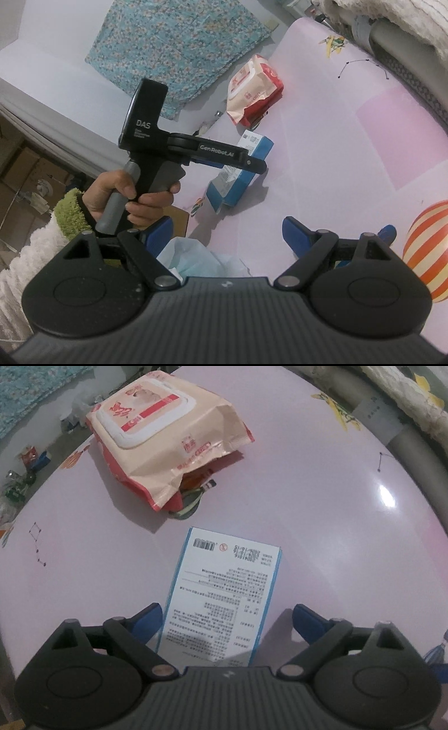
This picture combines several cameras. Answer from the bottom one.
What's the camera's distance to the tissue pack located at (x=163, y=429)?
15.1 centimetres.
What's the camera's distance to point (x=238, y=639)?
13.8 centimetres.
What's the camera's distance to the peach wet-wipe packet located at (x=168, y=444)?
15.0 centimetres.
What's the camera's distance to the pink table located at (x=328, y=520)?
16.6 centimetres.
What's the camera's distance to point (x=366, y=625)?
14.2 centimetres.
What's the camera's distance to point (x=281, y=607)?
15.6 centimetres.
